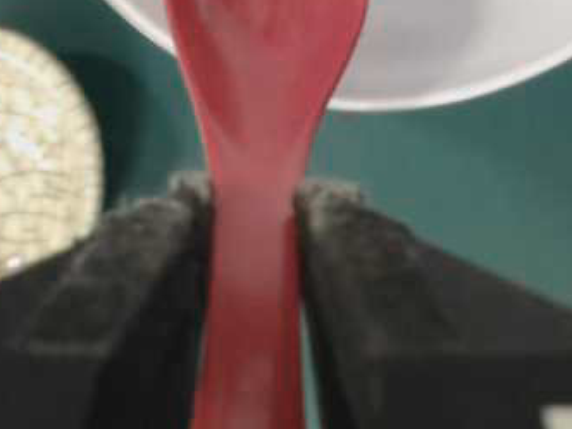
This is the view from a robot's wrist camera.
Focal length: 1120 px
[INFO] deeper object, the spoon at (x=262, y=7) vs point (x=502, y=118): Point (x=502, y=118).
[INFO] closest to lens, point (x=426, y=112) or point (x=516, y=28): Point (x=516, y=28).
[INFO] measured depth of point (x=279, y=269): 6.4 inches.
